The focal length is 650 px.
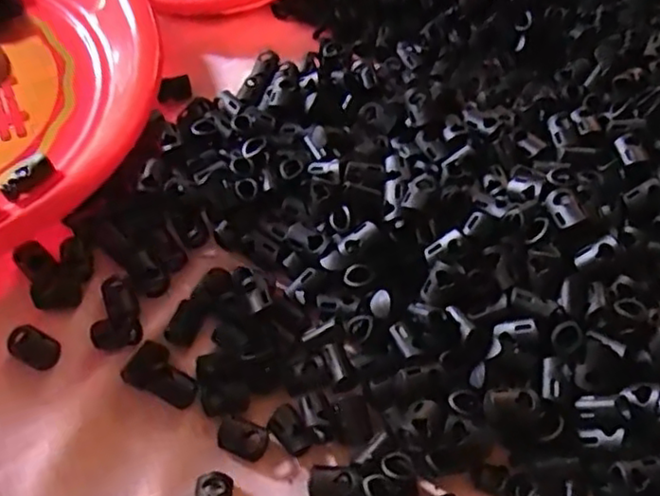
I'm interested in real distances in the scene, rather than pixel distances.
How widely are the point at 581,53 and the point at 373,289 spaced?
0.198 metres

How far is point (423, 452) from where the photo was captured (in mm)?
249

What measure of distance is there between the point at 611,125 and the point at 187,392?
9.70 inches

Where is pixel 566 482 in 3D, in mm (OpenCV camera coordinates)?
(94, 93, 256)

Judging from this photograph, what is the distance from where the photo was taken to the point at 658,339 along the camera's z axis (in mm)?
267

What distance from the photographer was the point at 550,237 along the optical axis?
0.287m

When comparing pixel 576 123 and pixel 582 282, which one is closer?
pixel 582 282

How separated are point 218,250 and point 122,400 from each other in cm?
8.2

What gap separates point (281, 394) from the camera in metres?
0.273

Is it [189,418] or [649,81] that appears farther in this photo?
[649,81]

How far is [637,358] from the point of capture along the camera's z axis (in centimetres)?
26.9

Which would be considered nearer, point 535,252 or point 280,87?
point 535,252

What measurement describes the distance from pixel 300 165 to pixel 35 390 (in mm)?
156

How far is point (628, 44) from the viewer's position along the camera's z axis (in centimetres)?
37.5

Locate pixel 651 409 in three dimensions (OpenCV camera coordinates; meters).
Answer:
(0.125, 0.063, 0.252)

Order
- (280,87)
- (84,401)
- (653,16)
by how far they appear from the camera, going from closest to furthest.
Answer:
1. (84,401)
2. (280,87)
3. (653,16)

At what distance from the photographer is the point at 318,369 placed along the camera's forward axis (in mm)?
275

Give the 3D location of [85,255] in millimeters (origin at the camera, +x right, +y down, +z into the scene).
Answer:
(-112, 4, 296)

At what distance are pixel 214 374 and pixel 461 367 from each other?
4.10 inches

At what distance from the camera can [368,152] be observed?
12.71 inches

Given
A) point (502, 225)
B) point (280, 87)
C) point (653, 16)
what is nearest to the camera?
point (502, 225)

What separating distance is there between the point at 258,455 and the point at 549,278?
5.65 inches

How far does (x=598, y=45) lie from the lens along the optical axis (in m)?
0.372
